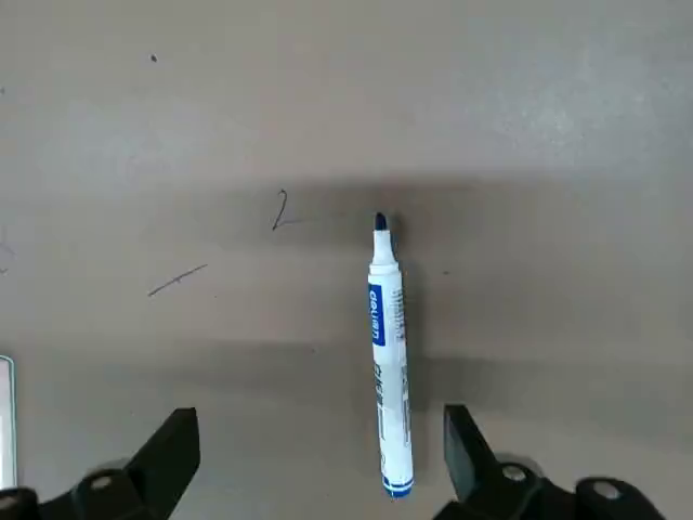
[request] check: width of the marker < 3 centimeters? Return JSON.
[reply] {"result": true}
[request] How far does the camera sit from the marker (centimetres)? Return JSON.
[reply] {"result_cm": 17.5}
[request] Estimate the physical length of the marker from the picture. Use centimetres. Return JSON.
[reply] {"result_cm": 12.8}
